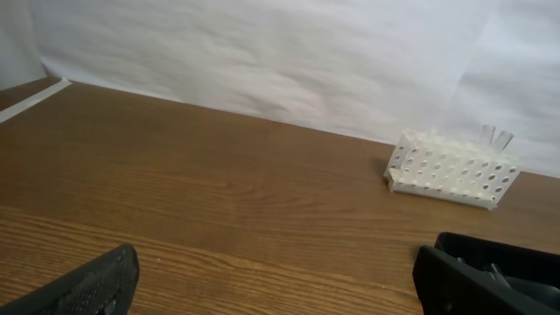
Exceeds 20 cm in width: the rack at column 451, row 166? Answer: Nope
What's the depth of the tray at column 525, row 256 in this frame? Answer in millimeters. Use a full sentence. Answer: Measured from the camera, the tray at column 525, row 256 is 335 mm away.
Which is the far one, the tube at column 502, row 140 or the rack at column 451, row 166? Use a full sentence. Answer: Comparing the tube at column 502, row 140 with the rack at column 451, row 166, the object at greater depth is the tube.
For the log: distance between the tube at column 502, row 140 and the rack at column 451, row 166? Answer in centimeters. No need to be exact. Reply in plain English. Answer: Straight-line distance, the tube at column 502, row 140 to the rack at column 451, row 166: 25 cm.
